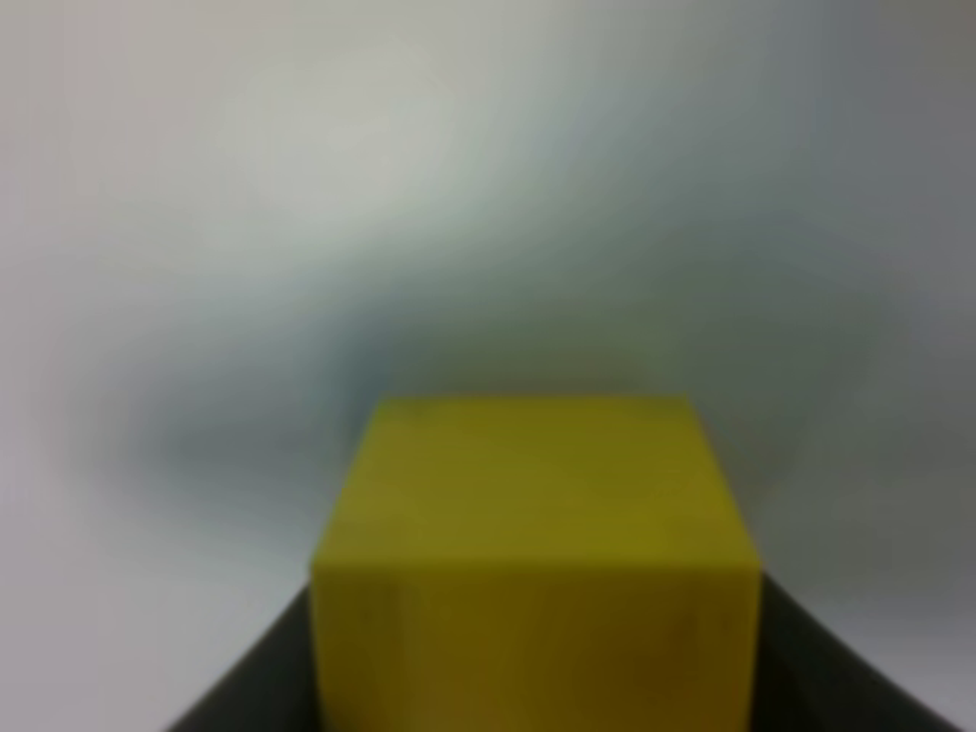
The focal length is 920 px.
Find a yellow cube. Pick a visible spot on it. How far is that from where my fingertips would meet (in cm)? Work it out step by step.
Where the fingertips would meet: pixel (520, 607), depth ≈ 12.0 cm
Yellow cube: pixel (537, 565), depth ≈ 8.9 cm
Forward = object depth − fingertip depth = 8.9 − 12.0 = -3.1 cm
Right of the fingertips ≈ 0.0 cm
Down from the fingertips ≈ -1.2 cm
Distance = √(forward² + right² + down²) = √((-3.1)² + 0.0² + (-1.2)²) = 3.3 cm
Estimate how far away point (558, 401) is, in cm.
12.2
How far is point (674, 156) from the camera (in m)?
0.106
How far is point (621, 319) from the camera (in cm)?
11.5
